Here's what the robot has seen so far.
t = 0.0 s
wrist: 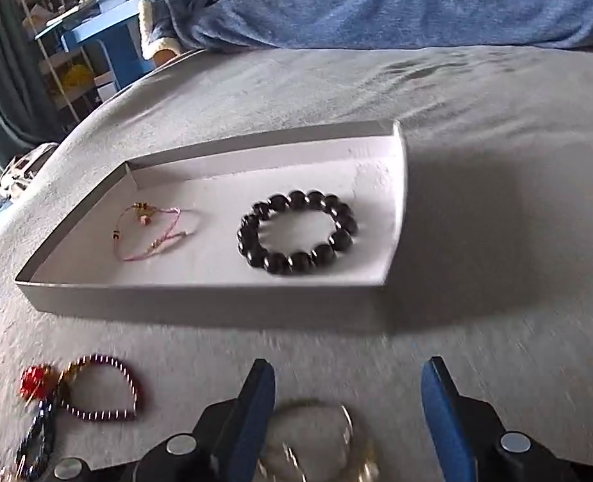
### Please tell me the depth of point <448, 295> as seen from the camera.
roughly 201 millimeters

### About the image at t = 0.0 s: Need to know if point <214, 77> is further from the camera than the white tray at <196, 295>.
yes

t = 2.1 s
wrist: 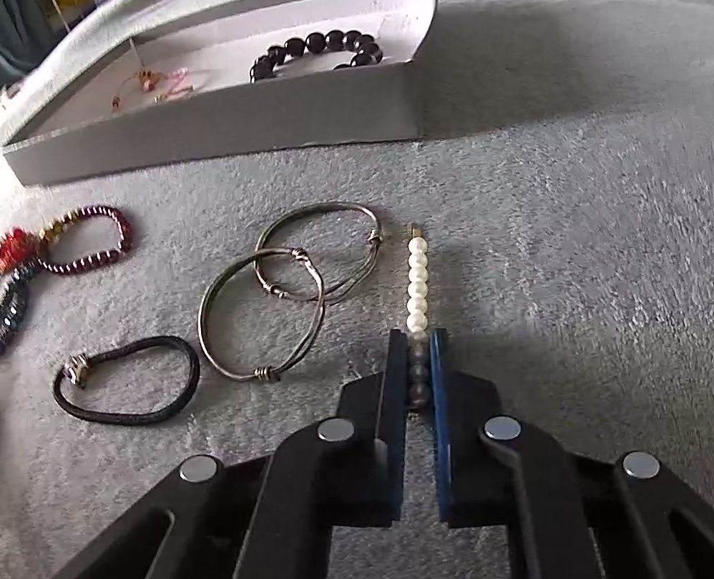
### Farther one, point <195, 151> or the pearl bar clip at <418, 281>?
point <195, 151>

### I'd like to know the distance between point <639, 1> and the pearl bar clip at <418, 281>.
roughly 360 millimeters

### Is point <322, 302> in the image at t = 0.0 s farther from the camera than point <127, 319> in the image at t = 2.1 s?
yes

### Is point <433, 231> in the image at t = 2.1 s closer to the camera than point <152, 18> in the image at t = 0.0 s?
yes

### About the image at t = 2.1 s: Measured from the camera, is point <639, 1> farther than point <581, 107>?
yes

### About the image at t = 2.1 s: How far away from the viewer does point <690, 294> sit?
roughly 108 millimeters

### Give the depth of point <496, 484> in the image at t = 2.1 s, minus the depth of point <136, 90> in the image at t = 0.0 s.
-664 millimeters

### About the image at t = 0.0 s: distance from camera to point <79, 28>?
roughly 1342 millimeters

